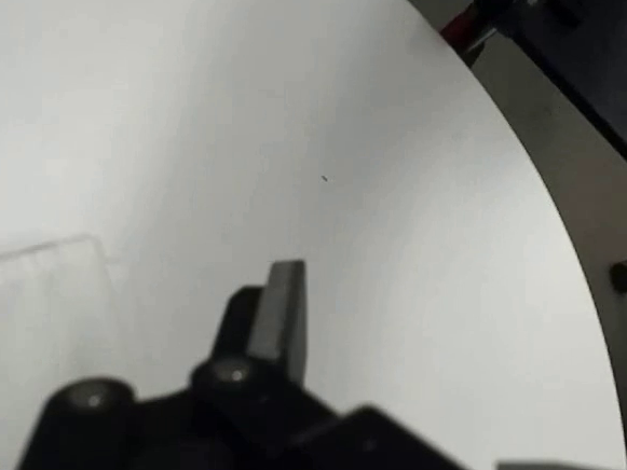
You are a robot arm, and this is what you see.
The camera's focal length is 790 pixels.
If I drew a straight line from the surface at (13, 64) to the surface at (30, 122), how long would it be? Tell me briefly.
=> My estimate is 3.5 centimetres.
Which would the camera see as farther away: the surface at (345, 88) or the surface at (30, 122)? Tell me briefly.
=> The surface at (345, 88) lies farther out.
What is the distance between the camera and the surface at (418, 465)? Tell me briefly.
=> Looks like 9.0 centimetres.
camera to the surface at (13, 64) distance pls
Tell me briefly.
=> Its depth is about 46.2 centimetres.
